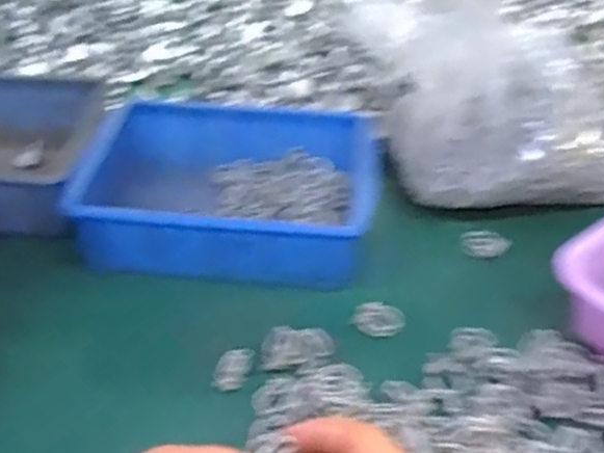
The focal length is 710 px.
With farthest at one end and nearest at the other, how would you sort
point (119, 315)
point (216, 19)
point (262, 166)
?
1. point (216, 19)
2. point (262, 166)
3. point (119, 315)

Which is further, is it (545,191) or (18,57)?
(18,57)

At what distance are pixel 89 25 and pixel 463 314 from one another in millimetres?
563

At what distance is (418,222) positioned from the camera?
65.5 centimetres

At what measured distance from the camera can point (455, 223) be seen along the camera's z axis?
2.125 ft

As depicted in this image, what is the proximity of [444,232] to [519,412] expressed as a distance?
204 mm

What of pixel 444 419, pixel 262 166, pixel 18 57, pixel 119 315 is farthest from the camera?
pixel 18 57

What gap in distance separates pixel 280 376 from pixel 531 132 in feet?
1.026

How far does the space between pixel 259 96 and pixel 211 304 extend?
26.1cm

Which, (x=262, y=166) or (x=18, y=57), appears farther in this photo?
(x=18, y=57)

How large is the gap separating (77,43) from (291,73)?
256mm

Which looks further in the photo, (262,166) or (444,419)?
(262,166)

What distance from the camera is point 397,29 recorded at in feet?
2.486

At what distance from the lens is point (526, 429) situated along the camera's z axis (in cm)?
47.4

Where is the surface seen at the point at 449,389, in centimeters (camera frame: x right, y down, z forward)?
(10.4, 11.5, 49.9)

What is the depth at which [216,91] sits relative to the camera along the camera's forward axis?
2.581ft

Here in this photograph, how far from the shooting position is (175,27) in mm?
922

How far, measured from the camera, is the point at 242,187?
65.5cm

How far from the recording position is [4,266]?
1.894 feet

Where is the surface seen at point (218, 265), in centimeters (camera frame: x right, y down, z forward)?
(-6.9, 3.3, 59.0)

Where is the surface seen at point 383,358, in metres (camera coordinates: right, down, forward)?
(0.066, 0.108, 0.579)

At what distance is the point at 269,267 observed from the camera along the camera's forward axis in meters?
0.592

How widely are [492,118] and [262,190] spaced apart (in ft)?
0.730
